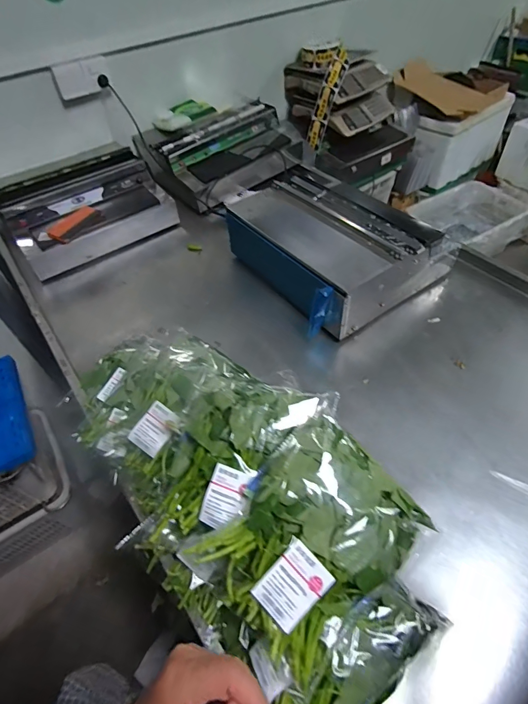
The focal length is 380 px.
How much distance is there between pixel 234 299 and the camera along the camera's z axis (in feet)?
3.627

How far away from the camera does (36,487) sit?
118.2 centimetres

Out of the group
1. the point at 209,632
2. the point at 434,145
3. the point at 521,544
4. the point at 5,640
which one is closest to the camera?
the point at 209,632

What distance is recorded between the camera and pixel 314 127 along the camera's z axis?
1650 millimetres

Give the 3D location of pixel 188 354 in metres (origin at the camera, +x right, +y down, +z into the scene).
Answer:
(-0.143, 0.004, 0.728)

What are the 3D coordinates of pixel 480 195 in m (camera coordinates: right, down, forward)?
(1.286, -0.929, 2.273)

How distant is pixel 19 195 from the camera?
1.198 m

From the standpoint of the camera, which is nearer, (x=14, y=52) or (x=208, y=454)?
(x=208, y=454)

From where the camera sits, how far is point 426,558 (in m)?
0.660

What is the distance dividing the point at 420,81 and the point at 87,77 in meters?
1.715

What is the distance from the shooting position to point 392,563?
47.4cm

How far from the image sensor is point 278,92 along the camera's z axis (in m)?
1.705

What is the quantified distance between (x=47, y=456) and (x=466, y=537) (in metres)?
1.414

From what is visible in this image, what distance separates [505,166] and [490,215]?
327mm

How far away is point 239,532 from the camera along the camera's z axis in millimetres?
494

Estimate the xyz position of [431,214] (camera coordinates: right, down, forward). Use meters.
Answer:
(1.001, -0.824, 2.290)

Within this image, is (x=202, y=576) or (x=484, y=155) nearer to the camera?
(x=202, y=576)

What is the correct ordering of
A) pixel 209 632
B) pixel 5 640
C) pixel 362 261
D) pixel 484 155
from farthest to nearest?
1. pixel 484 155
2. pixel 5 640
3. pixel 362 261
4. pixel 209 632

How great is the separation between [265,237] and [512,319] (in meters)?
0.663

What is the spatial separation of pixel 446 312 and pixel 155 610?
52.68 inches

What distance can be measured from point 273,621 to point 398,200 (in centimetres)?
225.0

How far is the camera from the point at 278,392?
0.585m

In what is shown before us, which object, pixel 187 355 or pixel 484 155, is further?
pixel 484 155
